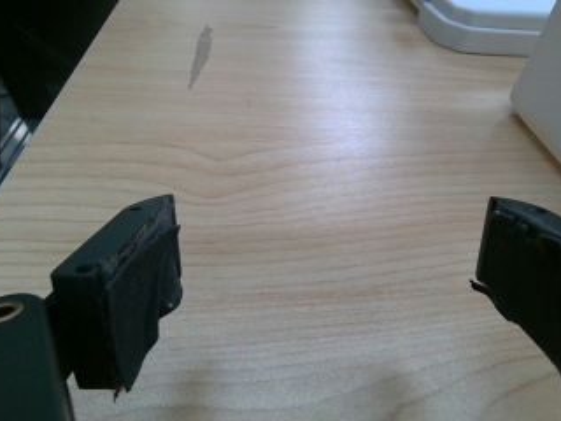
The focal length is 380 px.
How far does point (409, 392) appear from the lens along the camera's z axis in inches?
4.32

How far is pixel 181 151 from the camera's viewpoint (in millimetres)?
178

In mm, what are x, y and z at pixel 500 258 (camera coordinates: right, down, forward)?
(52, 11, 87)

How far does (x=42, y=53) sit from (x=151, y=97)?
0.917 metres

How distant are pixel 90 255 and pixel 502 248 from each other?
0.087m

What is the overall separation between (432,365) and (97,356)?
0.096 m

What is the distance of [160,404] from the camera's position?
10.4 cm

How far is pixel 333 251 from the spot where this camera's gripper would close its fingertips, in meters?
0.036

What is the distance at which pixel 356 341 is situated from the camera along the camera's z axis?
120mm

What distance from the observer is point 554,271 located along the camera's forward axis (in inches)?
2.85

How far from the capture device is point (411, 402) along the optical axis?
10.8 cm

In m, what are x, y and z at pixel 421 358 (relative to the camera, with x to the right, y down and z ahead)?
(0.044, 0.046, 0.117)

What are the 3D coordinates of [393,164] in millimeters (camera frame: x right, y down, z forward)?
(55, -22, 183)

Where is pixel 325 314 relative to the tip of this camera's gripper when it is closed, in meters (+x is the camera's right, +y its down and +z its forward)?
(0.002, 0.032, 0.014)

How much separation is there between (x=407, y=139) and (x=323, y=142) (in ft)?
0.151

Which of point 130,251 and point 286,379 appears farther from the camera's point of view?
point 286,379

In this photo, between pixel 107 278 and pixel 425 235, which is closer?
pixel 107 278

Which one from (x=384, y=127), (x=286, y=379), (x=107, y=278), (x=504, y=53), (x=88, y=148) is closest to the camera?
(x=107, y=278)

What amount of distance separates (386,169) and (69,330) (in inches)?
5.91

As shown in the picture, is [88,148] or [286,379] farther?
[88,148]

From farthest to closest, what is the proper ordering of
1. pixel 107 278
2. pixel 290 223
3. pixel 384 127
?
pixel 384 127
pixel 290 223
pixel 107 278

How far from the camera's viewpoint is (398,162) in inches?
7.24

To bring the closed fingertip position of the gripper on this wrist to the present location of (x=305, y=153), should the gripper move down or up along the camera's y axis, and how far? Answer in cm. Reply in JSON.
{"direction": "up", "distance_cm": 2.9}

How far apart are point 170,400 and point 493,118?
8.66 inches

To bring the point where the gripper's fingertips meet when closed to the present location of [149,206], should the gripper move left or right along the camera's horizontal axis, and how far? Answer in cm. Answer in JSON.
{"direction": "left", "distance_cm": 4.1}

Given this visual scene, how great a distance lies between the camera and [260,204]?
6.21 inches

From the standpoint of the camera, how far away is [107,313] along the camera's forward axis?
61 mm
